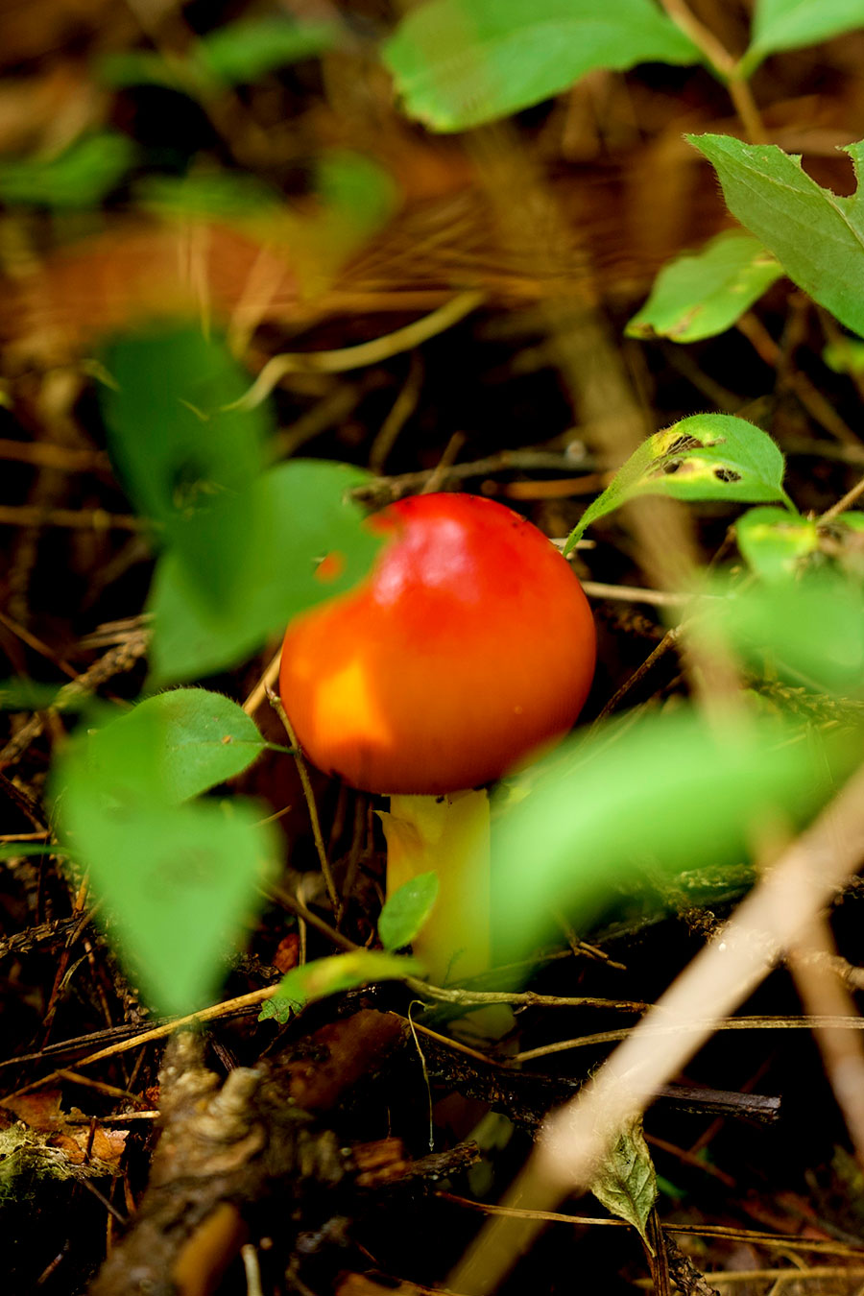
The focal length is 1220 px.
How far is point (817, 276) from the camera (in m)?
0.160
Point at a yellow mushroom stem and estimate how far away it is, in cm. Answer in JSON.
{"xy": [459, 888], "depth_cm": 18.4}
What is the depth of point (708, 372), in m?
0.273
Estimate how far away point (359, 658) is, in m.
0.153
